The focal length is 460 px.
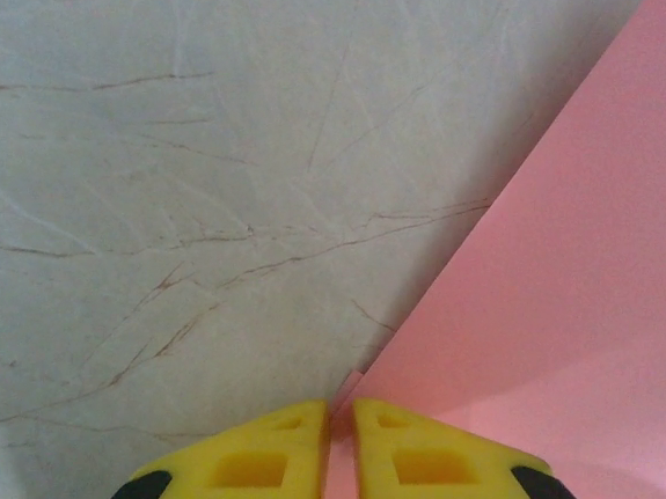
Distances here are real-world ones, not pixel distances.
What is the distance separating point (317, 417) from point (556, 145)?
72 mm

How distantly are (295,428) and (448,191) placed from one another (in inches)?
2.07

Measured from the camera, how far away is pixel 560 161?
94 millimetres

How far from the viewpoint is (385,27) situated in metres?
0.077

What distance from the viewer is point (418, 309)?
9.3 cm

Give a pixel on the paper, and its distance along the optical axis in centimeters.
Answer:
(573, 261), 9.8 centimeters

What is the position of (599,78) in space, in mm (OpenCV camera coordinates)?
(54, -35, 91)

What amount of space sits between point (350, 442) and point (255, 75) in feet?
0.240

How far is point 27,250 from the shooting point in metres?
0.067

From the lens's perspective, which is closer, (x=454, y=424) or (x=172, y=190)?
(x=172, y=190)

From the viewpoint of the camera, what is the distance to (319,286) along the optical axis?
8.5cm

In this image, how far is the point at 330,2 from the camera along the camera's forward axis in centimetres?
7.3

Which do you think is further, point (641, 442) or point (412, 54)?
point (641, 442)

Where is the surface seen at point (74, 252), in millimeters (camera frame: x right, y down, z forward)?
(-40, 1, 70)

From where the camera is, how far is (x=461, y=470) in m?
0.069

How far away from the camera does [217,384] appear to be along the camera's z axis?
0.274 feet
